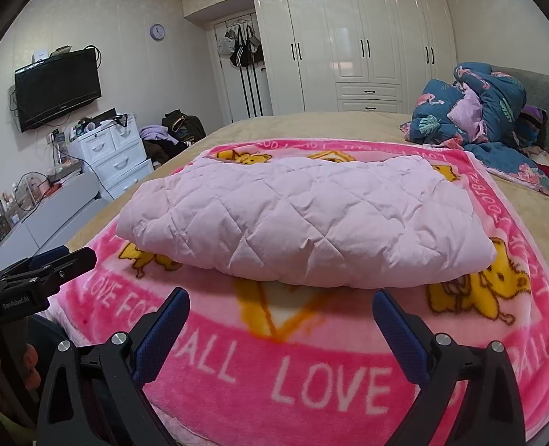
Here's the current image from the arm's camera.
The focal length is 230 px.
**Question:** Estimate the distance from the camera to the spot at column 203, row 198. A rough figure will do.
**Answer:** 0.32 metres

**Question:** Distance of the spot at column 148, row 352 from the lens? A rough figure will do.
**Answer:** 0.07 metres

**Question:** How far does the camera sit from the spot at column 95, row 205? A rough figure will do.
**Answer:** 1.12 metres

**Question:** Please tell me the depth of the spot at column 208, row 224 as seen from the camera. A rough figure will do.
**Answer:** 0.29 metres

